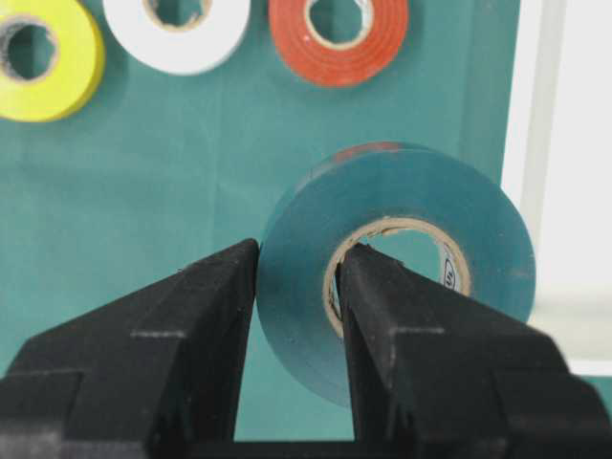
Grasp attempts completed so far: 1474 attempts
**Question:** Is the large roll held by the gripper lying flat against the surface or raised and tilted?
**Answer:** The large roll is raised and tilted in the gripper.

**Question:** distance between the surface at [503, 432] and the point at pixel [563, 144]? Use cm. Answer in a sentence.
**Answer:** Measured point to point, the surface at [503, 432] and the point at pixel [563, 144] are 32.2 centimeters apart.

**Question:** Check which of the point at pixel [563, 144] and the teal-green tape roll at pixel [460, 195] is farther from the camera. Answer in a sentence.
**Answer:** When the point at pixel [563, 144] and the teal-green tape roll at pixel [460, 195] are compared by camera distance, the farther is the point at pixel [563, 144].

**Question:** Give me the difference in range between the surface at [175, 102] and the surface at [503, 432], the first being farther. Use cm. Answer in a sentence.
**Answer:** With the surface at [503, 432] set to zero depth, the surface at [175, 102] sits at 27.2 centimeters.

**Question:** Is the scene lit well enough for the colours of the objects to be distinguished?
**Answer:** Yes, the scene is lit well enough for the colours to be distinguished clearly.

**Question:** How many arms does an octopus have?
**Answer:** An octopus has eight arms.

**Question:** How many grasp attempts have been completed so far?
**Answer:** 1474 attempts

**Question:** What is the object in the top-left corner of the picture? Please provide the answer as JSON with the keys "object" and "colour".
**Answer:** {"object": "roll of tape", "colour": "yellow"}

